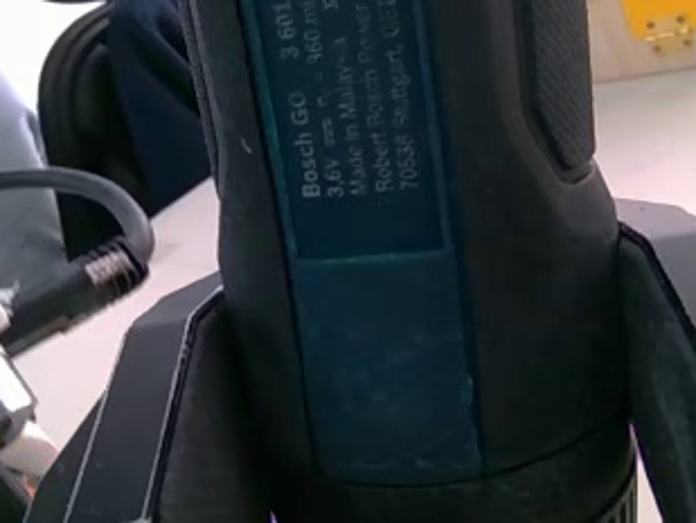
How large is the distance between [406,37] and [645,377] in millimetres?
36

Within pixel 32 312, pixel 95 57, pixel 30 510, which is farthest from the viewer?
pixel 95 57

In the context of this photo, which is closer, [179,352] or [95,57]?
[179,352]

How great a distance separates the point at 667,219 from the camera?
3.14 inches

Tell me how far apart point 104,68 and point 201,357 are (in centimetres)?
82.9

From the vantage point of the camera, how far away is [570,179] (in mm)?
72

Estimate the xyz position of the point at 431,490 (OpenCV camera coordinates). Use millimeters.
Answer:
(7, 20, 78)

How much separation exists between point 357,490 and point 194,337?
0.78 inches

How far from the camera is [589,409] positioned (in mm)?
79

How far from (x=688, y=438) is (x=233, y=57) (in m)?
0.046

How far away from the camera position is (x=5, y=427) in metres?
0.131

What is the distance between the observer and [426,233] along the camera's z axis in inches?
2.77

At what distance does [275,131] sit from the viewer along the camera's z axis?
0.231 ft

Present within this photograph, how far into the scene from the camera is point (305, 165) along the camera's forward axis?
71 mm

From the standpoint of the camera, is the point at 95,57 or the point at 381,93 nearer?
the point at 381,93

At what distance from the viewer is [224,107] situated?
0.072 metres

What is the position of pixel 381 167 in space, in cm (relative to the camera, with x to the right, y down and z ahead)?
(0.3, -0.7, 6.9)

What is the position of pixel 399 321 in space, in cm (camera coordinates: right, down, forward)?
(0.4, 0.5, 7.3)

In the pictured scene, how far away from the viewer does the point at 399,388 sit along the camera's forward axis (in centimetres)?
7.5

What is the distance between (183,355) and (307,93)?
2.4cm

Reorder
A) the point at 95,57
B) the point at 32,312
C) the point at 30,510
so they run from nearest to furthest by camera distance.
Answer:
the point at 30,510, the point at 32,312, the point at 95,57

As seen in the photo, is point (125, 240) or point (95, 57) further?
point (95, 57)
